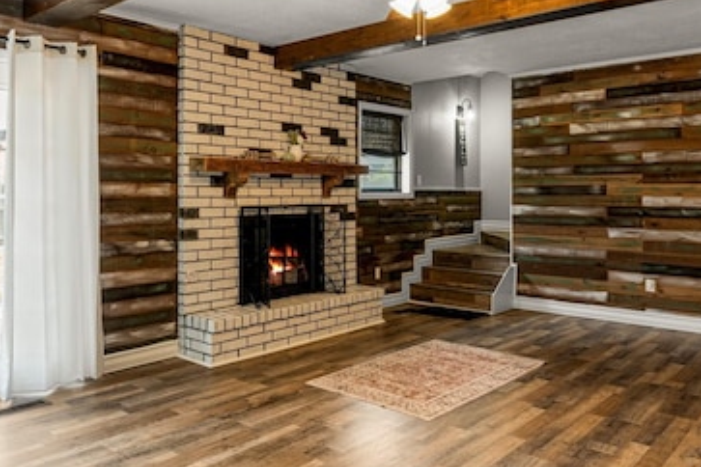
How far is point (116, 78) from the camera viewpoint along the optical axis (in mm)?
4274

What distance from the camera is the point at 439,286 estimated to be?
7.10 meters

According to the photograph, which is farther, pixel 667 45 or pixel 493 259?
pixel 493 259

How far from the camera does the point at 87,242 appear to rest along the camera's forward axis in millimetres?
4014

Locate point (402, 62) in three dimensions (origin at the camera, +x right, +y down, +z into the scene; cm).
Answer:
(50, -171, 614)

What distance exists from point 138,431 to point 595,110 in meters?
5.26

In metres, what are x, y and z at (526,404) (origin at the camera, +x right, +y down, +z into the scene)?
(1.04, 1.02, 3.97)

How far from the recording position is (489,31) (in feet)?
14.3

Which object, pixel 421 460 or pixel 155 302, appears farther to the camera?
pixel 155 302

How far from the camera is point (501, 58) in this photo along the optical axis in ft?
20.0

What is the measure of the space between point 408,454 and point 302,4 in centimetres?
291

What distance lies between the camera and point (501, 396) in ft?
13.4

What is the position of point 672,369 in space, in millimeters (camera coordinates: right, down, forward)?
(2308, 968, 4830)

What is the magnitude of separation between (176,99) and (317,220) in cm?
186

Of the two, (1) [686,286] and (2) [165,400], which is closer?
(2) [165,400]

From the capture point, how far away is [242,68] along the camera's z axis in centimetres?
515

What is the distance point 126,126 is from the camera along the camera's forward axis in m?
4.36

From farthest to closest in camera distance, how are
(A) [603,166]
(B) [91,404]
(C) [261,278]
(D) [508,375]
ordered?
(A) [603,166]
(C) [261,278]
(D) [508,375]
(B) [91,404]

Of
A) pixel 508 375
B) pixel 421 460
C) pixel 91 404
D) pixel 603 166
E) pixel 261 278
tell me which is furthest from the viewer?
pixel 603 166

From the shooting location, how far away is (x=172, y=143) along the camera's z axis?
4.69 m

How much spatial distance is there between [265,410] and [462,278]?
382cm

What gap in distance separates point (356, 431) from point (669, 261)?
408cm

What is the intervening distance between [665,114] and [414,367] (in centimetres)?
352
